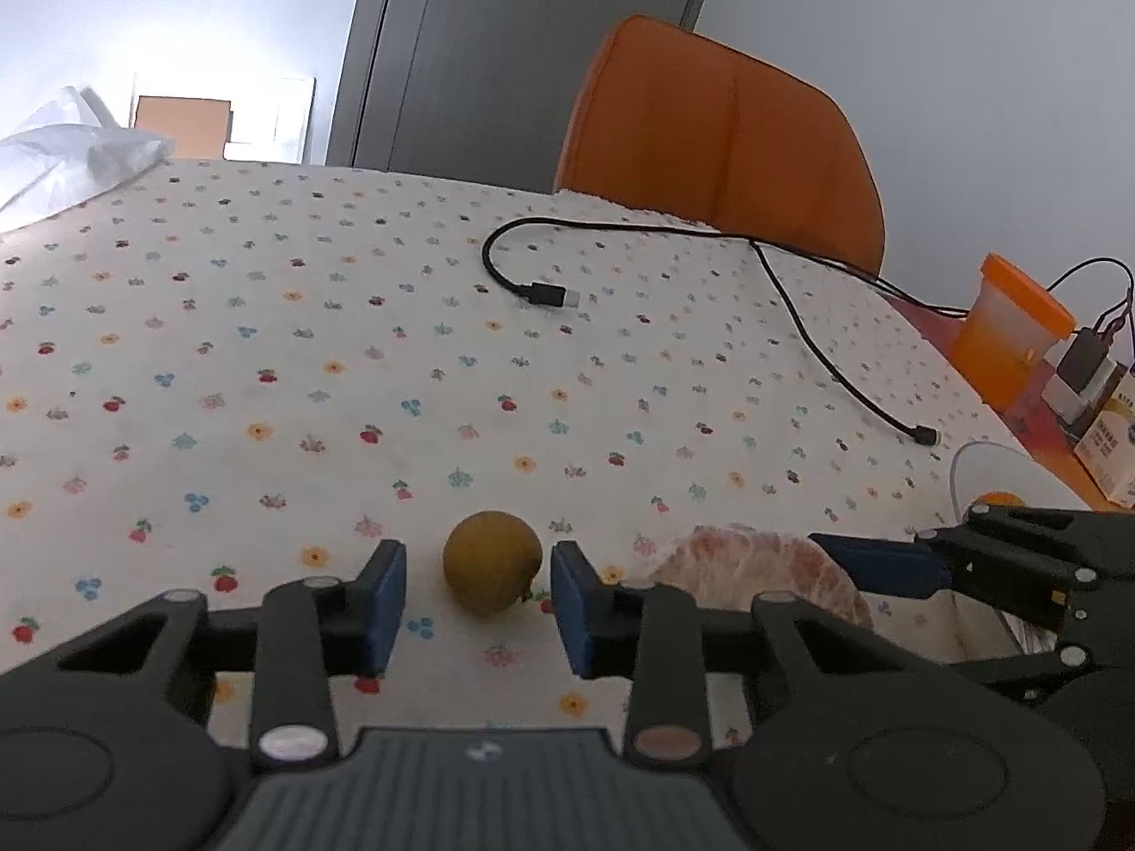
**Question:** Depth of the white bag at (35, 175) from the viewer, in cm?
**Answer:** 24 centimeters

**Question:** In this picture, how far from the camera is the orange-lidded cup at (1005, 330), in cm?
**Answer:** 38 centimeters

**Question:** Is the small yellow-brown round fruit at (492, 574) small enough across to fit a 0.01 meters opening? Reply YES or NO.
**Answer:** NO

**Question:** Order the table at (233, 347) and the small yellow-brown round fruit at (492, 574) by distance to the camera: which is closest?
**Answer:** the small yellow-brown round fruit

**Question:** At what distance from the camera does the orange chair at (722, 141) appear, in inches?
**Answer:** 26 inches

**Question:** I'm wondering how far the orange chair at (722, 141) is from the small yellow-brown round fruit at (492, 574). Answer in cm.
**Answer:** 69 centimeters

